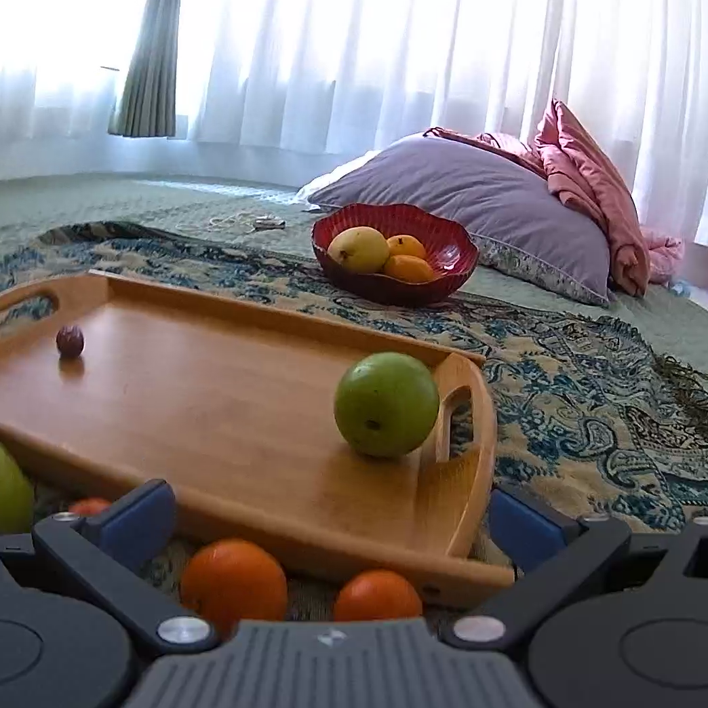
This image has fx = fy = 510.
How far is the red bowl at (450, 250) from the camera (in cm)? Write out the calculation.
Actual size ≈ 21.0 cm
Opposite edges: (314, 253), (478, 256)
Size in pixels = √((478 - 314)² + (256 - 253)²) = 164 px
Depth = focal length · actual size / size in pixels = 510 · 21.0 / 164 = 65.3 cm
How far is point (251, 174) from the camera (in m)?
1.773
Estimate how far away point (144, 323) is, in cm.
40.3
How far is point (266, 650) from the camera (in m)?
0.054
